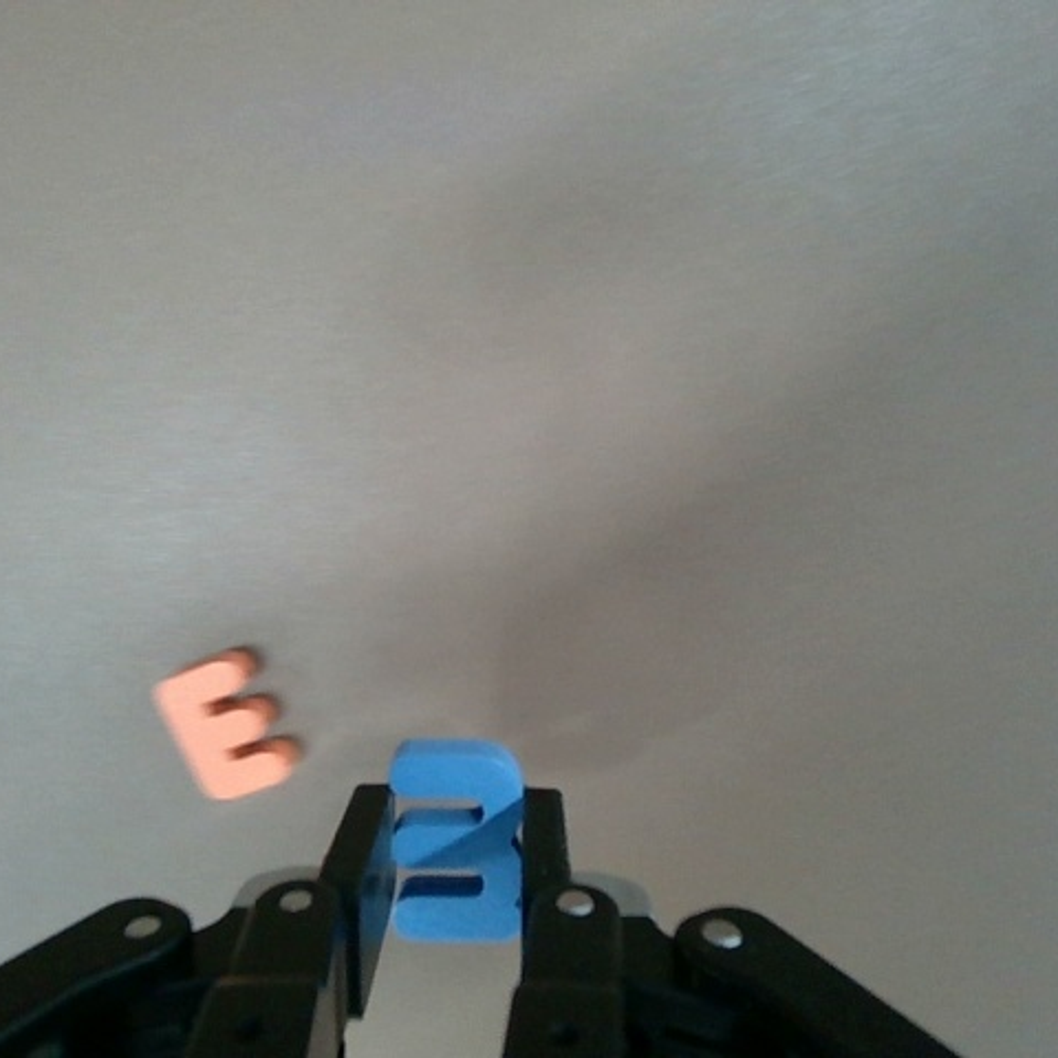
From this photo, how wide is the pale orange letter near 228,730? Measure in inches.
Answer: Approximately 1.0 inches
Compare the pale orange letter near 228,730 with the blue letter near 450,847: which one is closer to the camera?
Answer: The blue letter
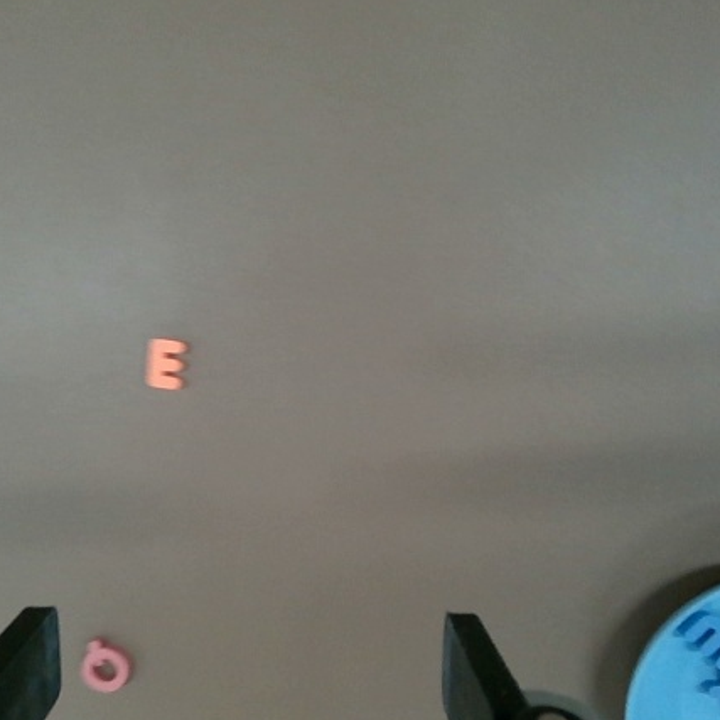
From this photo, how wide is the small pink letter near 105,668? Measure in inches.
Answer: Approximately 1.3 inches
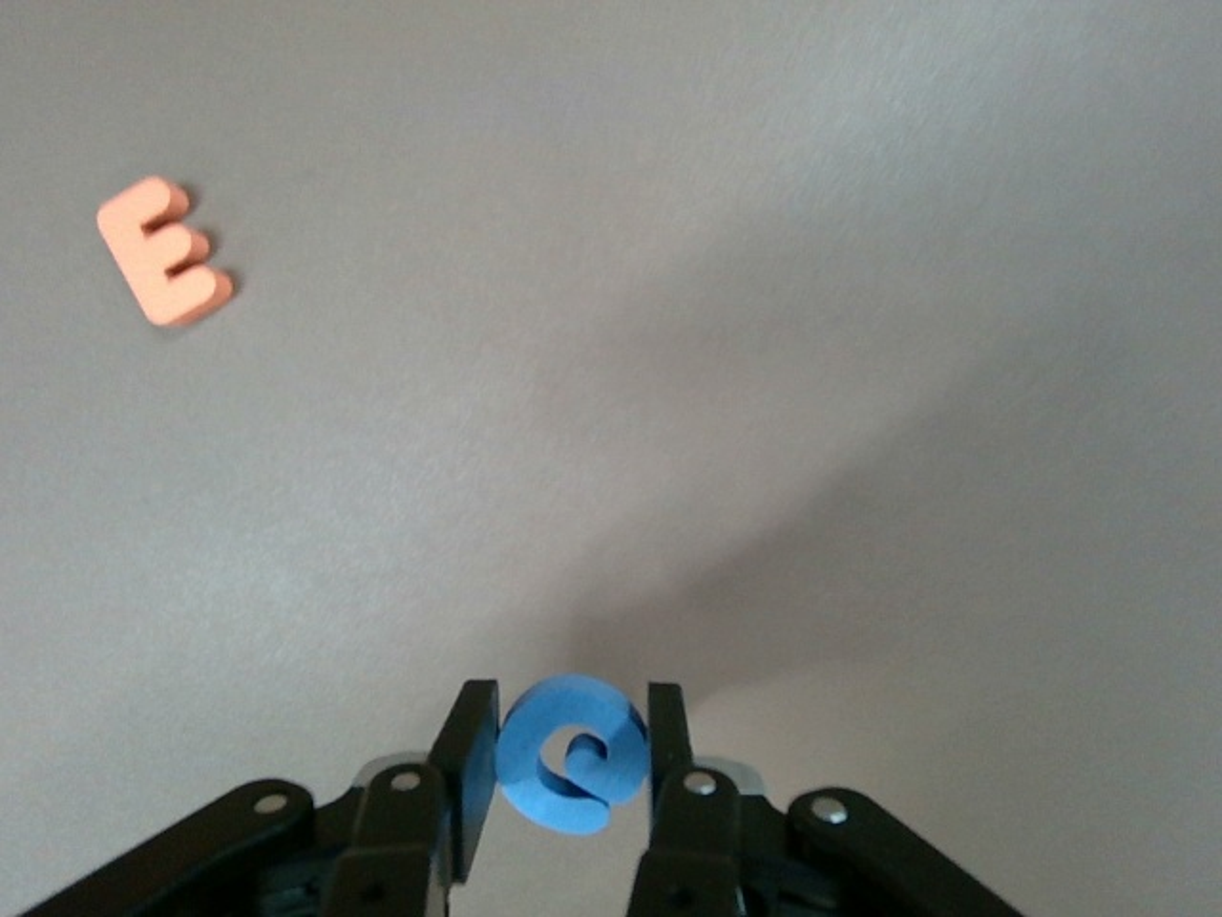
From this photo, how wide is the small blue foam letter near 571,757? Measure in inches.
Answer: Approximately 1.3 inches
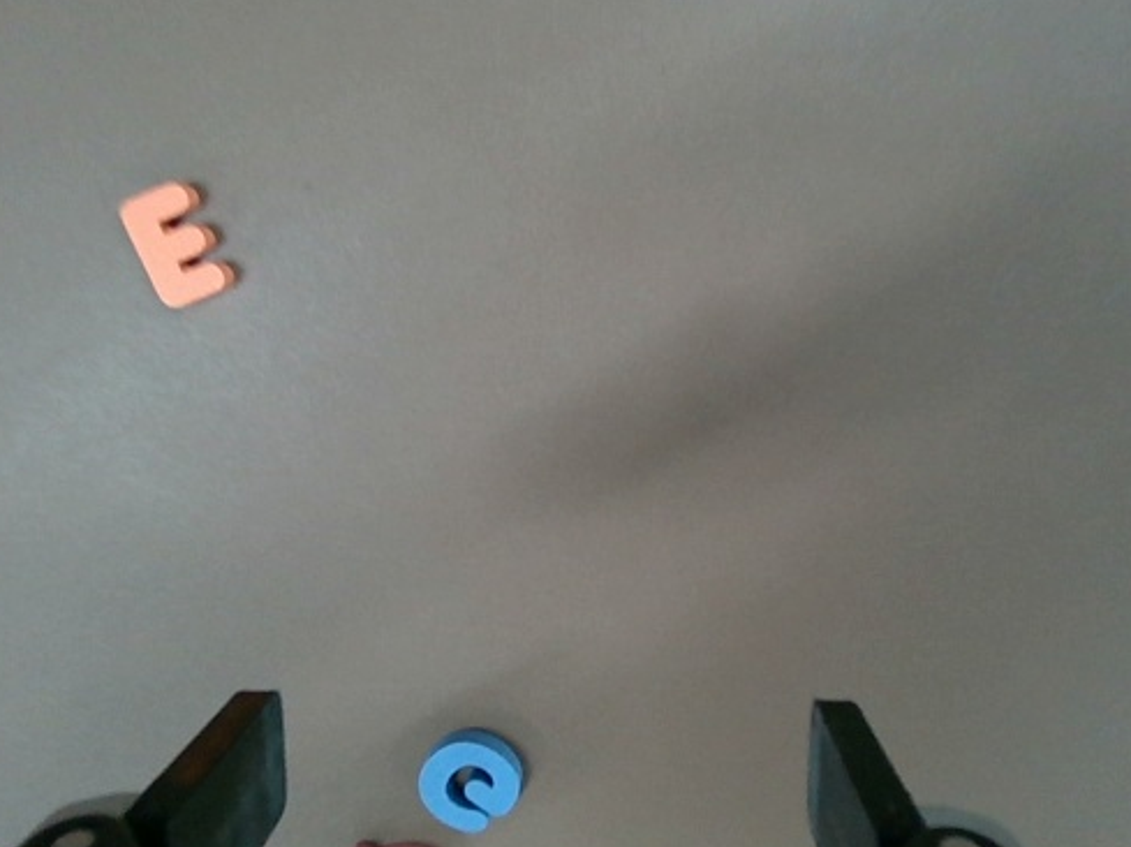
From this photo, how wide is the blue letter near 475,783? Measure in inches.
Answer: Approximately 1.4 inches
